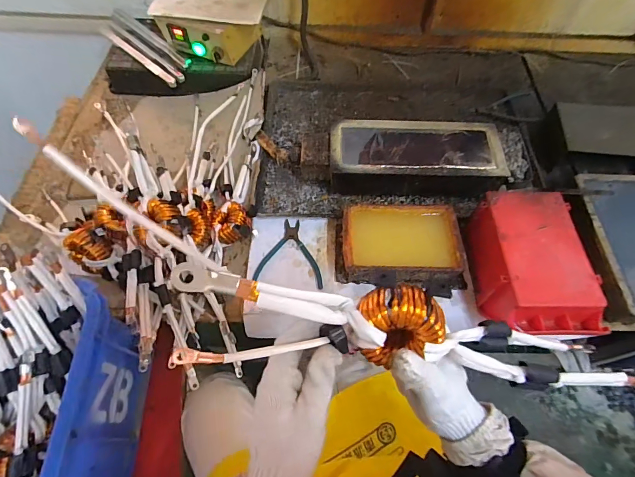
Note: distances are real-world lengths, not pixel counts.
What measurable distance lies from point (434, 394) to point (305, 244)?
1.388 feet

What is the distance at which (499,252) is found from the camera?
0.543 m

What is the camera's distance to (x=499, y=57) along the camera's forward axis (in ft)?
3.230

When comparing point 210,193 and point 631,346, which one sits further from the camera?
point 631,346

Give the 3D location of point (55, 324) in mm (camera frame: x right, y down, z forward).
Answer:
(-368, 121, 538)

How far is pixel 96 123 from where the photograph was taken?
2.899ft

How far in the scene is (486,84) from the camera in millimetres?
903

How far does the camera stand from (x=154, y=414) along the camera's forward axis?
0.609m

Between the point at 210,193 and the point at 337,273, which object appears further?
the point at 210,193

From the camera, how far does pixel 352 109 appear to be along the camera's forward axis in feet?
2.842

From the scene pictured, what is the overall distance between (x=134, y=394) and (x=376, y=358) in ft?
1.571

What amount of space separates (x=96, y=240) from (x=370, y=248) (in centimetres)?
47.3

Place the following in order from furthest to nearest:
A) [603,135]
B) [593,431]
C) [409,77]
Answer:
[593,431] > [409,77] > [603,135]

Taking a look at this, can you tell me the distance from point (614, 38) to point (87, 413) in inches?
60.19

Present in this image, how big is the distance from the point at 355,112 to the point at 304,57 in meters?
0.252

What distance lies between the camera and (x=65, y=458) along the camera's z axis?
0.439m

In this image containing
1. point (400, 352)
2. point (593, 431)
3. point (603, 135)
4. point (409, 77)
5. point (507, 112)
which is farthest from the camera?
point (593, 431)

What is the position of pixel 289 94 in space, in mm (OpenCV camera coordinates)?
(-67, -359, 882)

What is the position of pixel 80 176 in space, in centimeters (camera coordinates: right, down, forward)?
(-19.4, -5.2, 30.9)

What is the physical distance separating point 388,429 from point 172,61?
36.38 inches

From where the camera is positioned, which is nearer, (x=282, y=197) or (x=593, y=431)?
(x=282, y=197)

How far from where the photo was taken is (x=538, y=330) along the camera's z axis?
50.9 cm

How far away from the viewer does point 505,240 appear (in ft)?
1.782
